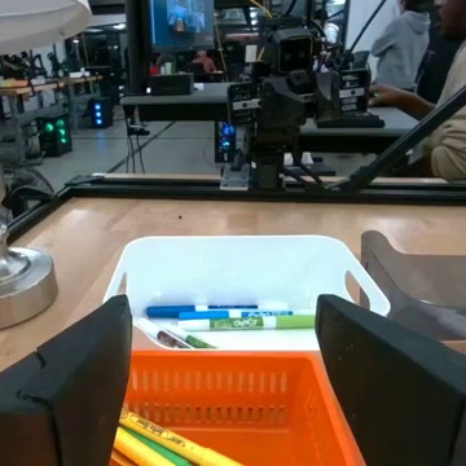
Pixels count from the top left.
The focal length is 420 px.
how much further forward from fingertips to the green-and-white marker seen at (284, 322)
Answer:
9.2in or so.
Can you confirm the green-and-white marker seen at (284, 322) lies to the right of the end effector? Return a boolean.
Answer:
True
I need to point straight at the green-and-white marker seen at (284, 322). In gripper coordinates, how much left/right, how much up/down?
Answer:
It's 3.2in right and 5.8in down.
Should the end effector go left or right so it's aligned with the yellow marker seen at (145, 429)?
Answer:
Confirmed: left.
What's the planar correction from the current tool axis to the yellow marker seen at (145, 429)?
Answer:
You'd move 1.3in left and 5.8in down.
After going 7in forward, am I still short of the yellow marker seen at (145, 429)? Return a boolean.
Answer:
False
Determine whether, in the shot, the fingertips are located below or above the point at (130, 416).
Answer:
The fingertips appear above the point at (130, 416) in the shot.
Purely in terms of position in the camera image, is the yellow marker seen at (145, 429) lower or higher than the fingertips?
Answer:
In the camera image, the yellow marker seen at (145, 429) appears lower than the fingertips.
